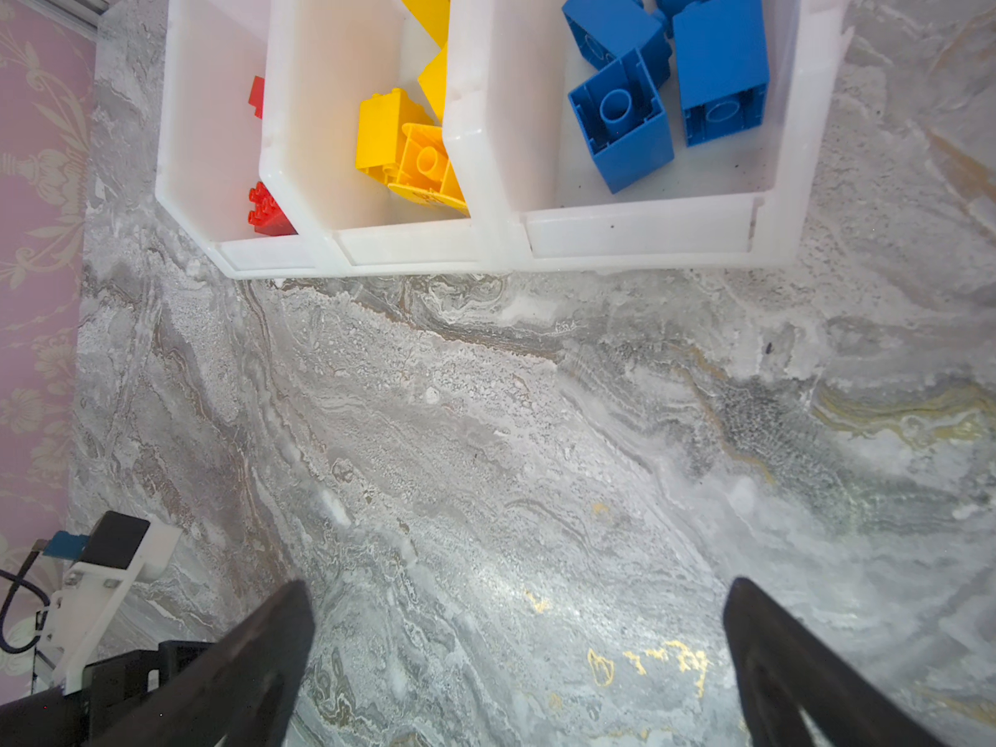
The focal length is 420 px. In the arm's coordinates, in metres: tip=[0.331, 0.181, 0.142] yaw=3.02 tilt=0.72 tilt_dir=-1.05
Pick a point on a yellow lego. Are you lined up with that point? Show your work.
Yellow lego: at (393, 110)
Going straight down, the gripper lands at: (630, 494)
Gap right in the image ≈ -0.120 m
Gap up in the image ≈ 0.199 m
Image right, in the arm's axes = (cos(yaw), sin(yaw)) = (cos(3.02), sin(3.02)) = (-0.993, 0.121)
Image up, in the arm's axes = (-sin(yaw), cos(yaw)) = (-0.121, -0.993)
Move = gap right × image right + gap up × image up = -0.120 × (-0.993, 0.121) + 0.199 × (-0.121, -0.993) = (0.095, -0.212) m
New position = tip + move = (0.331, 0.181) + (0.095, -0.212) = (0.426, -0.031) m
Distance to move = √(0.095² + (-0.212)²) = 0.232 m
Lined up (within 0.02 m)? 0.232 ≥ 0.02, so no
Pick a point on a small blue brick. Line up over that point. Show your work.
Small blue brick: at (612, 27)
Going straight down, the gripper lands at: (630, 494)
Gap right in the image ≈ 0.006 m, ignoring height (the point only appears left of the landing spot because of the viewpoint)
Gap up in the image ≈ 0.195 m
Image right, in the arm's axes = (cos(yaw), sin(yaw)) = (cos(3.02), sin(3.02)) = (-0.993, 0.121)
Image up, in the arm's axes = (-sin(yaw), cos(yaw)) = (-0.121, -0.993)
Move = gap right × image right + gap up × image up = 0.006 × (-0.993, 0.121) + 0.195 × (-0.121, -0.993) = (-0.030, -0.193) m
New position = tip + move = (0.331, 0.181) + (-0.030, -0.193) = (0.301, -0.012) m
Distance to move = √((-0.030)² + (-0.193)²) = 0.195 m
Already lined up (within 0.02 m)? 0.195 ≥ 0.02, so no
